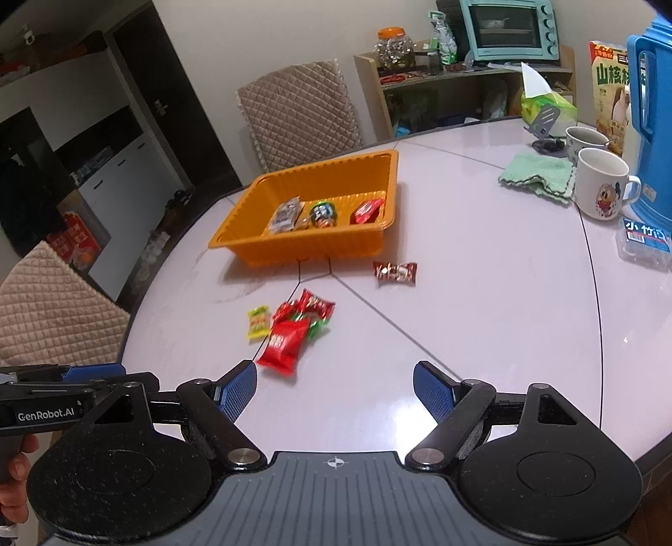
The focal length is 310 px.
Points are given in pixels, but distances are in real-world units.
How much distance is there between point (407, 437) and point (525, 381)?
12.4cm

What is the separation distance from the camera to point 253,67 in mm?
1131

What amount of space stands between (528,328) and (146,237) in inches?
111.44

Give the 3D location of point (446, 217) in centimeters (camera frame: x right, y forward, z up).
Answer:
(16.3, 43.5, 10.8)

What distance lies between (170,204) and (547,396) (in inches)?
129.35

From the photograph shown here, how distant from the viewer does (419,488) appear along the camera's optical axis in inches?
1.86

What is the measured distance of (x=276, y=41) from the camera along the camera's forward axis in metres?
1.053

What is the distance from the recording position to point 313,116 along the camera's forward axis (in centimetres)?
112.9

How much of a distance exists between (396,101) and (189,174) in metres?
2.583

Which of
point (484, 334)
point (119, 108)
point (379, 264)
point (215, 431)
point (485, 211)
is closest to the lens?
point (215, 431)

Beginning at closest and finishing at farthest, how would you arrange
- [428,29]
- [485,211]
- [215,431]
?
[215,431] < [485,211] < [428,29]

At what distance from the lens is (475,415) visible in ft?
0.236

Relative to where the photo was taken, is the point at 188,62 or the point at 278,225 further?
the point at 188,62

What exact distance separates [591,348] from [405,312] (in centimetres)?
21.5

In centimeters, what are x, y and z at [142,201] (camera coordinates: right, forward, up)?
(-173.9, 235.5, 79.9)

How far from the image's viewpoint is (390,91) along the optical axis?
123.9 cm

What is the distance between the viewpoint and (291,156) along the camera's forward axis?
123.7 centimetres

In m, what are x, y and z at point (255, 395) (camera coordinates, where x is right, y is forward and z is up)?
(-0.090, 0.330, -0.118)

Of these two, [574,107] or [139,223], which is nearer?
[574,107]

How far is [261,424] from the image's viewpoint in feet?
0.995

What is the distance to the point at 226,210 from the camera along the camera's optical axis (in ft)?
2.221

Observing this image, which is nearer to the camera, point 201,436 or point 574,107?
point 201,436

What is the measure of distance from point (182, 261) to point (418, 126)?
3.886 ft
